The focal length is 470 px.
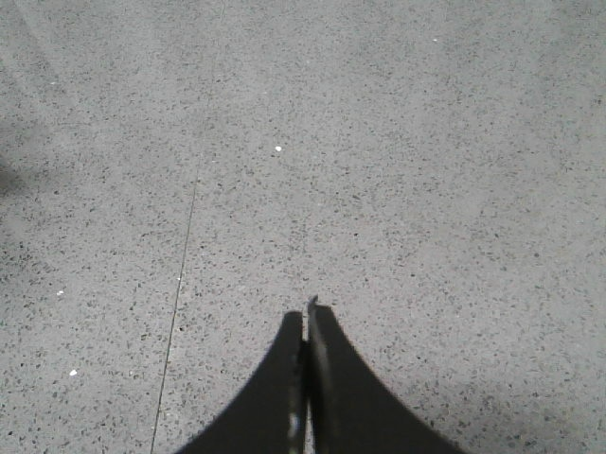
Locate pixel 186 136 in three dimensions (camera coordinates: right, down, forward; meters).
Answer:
(-0.097, -0.068, 0.398)

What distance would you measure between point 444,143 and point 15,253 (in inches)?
13.10

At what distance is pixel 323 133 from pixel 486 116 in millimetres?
137

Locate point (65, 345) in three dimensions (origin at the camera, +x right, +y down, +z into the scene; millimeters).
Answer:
(-144, 80, 290)

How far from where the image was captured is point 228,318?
0.967 feet

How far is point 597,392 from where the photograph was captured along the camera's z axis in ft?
0.846

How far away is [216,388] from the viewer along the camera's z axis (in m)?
0.269

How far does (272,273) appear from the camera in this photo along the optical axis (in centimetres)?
31.3

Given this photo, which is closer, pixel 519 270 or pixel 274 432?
pixel 274 432

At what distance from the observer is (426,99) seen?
1.349 ft

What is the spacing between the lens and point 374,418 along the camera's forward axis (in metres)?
0.069

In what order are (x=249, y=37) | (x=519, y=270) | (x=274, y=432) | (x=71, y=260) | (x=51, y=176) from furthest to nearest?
(x=249, y=37)
(x=51, y=176)
(x=71, y=260)
(x=519, y=270)
(x=274, y=432)

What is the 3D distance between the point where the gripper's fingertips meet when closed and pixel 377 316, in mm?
183

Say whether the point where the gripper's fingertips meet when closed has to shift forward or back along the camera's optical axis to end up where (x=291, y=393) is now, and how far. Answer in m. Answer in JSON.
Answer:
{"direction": "back", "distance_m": 0.039}

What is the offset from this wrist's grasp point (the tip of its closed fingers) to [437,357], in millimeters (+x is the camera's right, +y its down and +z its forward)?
(78, 50, 157)

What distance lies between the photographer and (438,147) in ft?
1.232

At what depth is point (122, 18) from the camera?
518 mm

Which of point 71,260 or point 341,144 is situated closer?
point 71,260

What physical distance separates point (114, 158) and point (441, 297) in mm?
277

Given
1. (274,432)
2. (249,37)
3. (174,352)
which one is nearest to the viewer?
(274,432)

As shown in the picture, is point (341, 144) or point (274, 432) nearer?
point (274, 432)

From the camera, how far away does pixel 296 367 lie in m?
0.086

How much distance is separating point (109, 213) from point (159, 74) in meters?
0.169

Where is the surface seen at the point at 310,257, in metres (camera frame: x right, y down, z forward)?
(0.007, 0.029, 0.319)

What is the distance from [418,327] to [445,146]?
0.526 ft

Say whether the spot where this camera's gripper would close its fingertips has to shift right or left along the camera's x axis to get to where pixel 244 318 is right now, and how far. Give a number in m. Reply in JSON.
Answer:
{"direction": "left", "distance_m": 0.038}

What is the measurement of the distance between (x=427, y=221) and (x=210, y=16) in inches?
13.43
